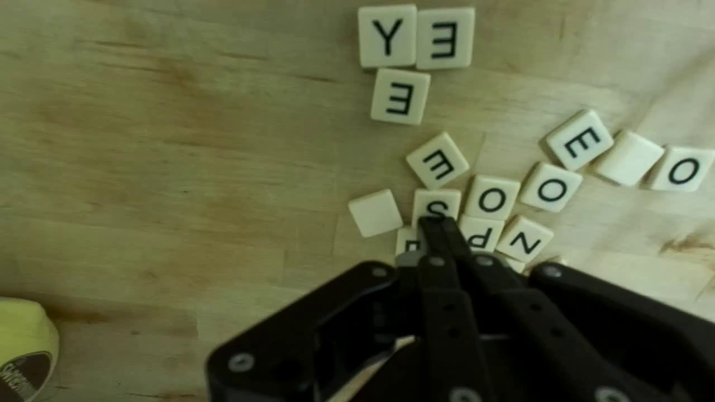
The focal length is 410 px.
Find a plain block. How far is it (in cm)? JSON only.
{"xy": [373, 208], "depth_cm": 17.1}
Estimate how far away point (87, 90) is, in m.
0.149
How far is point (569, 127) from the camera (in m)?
0.151
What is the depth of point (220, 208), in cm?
17.5
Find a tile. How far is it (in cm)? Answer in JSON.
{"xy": [400, 85], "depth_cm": 14.3}
